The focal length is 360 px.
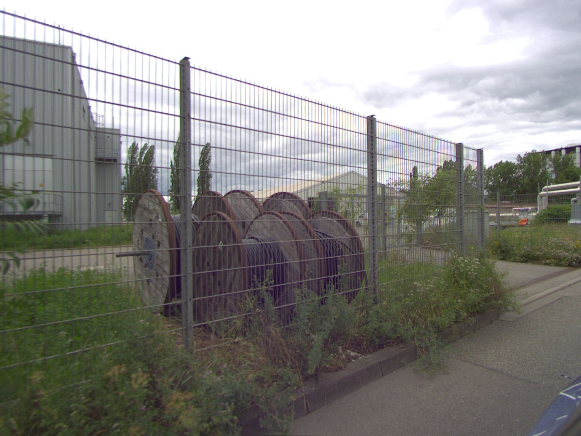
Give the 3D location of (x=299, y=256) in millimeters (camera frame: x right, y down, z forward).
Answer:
(113, 470, 4634)

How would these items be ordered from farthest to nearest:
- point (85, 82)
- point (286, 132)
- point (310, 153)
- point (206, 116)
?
point (310, 153) > point (286, 132) > point (206, 116) > point (85, 82)

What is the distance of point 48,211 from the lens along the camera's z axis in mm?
20452

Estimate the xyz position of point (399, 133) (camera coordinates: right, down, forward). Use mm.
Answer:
(1477, -1097, 4894)

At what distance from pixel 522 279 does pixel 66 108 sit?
30.1 ft

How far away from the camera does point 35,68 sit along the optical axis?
209cm

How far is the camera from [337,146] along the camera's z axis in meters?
4.06

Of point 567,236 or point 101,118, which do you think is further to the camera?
point 567,236

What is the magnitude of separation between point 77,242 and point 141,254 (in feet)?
54.0

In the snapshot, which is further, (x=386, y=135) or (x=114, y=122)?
(x=386, y=135)

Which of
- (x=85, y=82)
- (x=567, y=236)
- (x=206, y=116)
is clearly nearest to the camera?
(x=85, y=82)

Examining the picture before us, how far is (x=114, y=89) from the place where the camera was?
2334 mm

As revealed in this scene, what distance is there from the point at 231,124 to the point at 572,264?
1184 centimetres

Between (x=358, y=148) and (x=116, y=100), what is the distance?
2736 mm

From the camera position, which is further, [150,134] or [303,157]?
[303,157]

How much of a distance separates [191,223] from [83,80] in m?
1.21

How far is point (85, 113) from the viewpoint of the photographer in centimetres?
231

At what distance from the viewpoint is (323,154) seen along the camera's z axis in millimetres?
3867

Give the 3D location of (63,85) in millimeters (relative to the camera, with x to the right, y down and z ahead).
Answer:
(-1451, -812, 2261)

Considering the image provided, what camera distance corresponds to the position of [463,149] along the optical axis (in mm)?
6179

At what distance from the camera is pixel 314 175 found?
377 cm

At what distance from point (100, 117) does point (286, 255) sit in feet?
8.54

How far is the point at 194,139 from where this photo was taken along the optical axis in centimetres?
284
